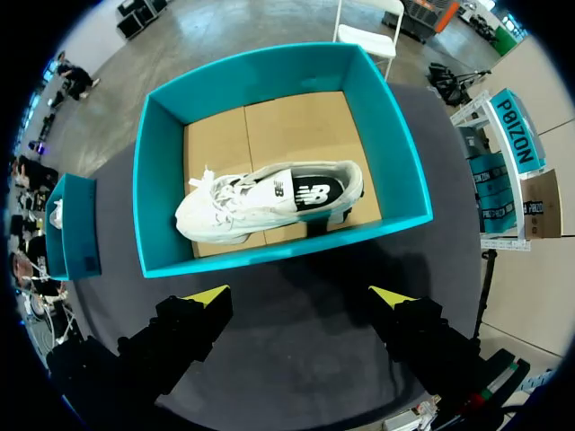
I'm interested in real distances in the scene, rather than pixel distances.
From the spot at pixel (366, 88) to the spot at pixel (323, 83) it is 10.4 cm.
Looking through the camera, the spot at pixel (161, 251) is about 21.9 cm away.
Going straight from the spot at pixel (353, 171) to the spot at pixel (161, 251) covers 28.0 cm.
